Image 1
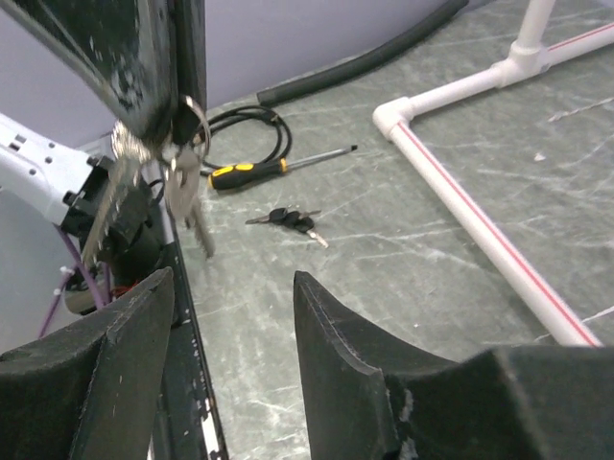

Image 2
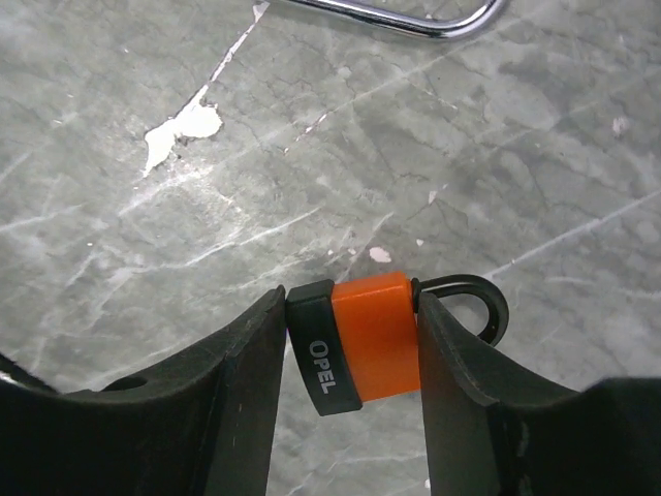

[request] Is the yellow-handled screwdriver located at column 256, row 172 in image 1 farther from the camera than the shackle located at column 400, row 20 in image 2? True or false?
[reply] True.
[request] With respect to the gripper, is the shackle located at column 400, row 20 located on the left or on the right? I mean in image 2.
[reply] Right.
